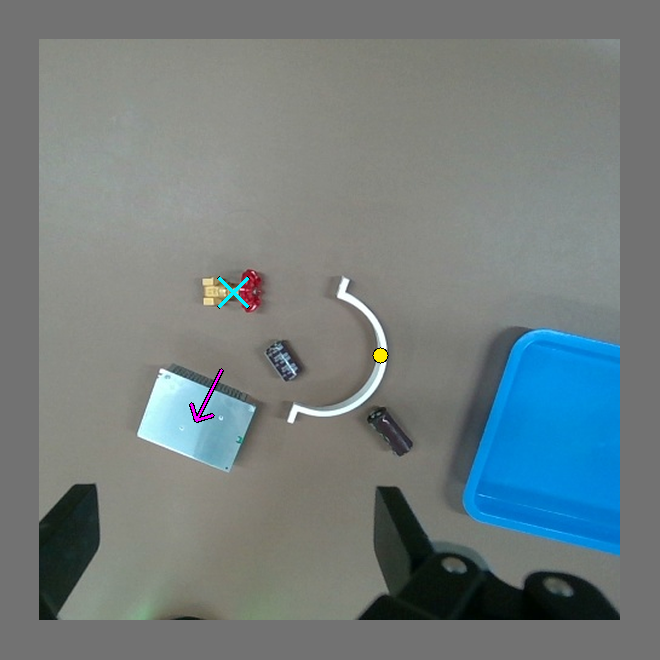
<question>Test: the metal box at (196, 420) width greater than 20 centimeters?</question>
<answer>No</answer>
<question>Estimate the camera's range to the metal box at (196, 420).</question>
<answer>59.9 centimeters</answer>
